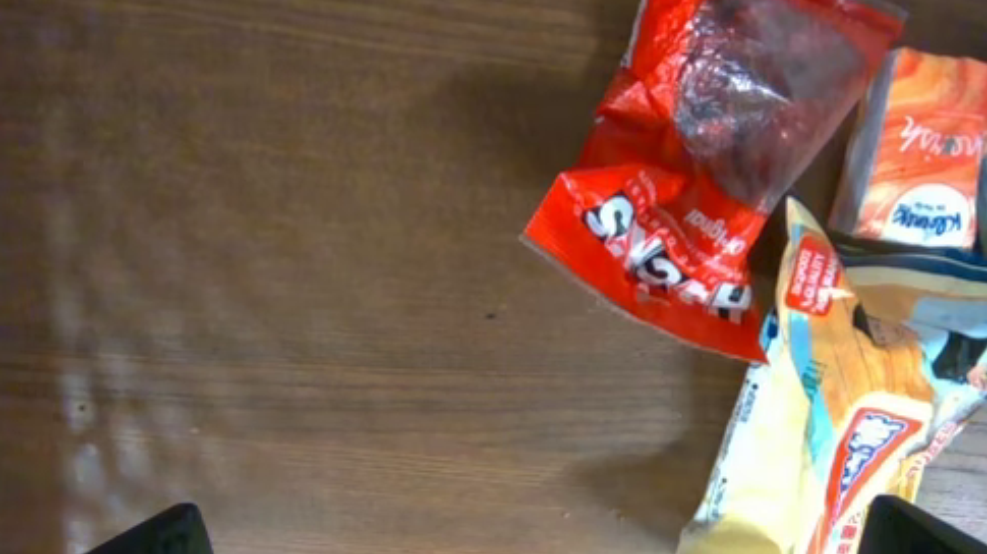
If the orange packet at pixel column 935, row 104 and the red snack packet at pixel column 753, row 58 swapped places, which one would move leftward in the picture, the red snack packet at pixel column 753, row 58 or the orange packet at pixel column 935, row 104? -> the orange packet
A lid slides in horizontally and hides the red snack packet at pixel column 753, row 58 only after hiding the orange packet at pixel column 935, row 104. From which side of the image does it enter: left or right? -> right
